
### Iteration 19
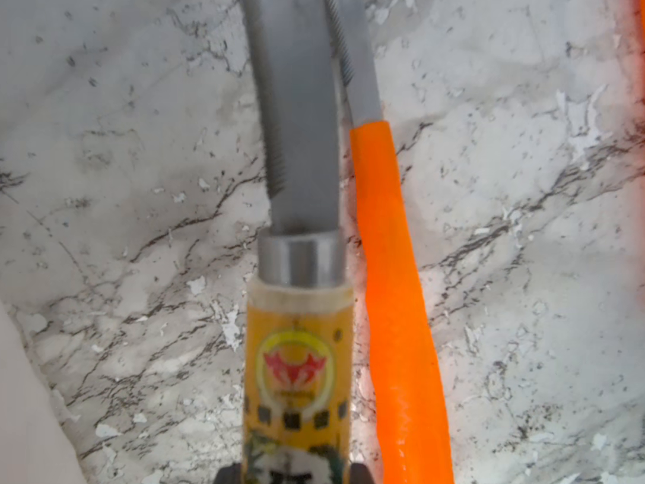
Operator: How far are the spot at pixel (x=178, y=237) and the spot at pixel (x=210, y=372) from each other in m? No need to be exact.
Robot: 0.05
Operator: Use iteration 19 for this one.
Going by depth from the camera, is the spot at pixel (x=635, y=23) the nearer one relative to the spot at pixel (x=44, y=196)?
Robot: no
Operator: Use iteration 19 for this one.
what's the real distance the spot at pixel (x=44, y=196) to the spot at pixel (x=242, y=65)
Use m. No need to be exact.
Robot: 0.08

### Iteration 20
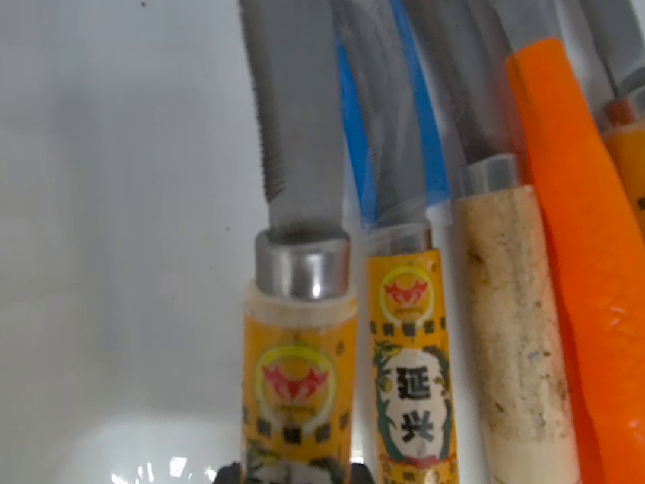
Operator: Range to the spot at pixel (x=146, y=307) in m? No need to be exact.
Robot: 0.12

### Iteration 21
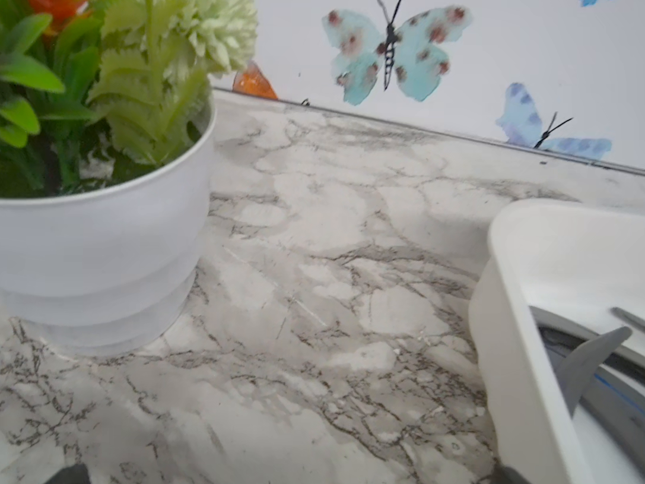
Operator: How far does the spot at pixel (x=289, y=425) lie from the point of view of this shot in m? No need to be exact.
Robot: 0.20
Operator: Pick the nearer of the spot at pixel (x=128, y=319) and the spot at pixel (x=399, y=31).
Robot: spot at pixel (x=128, y=319)
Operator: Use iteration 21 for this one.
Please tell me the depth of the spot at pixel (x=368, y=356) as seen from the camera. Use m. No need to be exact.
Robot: 0.24
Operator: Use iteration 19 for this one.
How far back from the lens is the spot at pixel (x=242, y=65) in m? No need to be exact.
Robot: 0.14
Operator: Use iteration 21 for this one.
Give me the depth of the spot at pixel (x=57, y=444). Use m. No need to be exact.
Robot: 0.17
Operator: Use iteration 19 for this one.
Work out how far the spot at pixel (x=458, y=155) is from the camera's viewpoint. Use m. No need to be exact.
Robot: 0.17
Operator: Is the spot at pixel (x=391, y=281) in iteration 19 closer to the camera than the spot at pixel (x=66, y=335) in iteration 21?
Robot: yes
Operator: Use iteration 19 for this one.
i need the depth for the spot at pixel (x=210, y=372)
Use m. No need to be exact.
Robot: 0.15
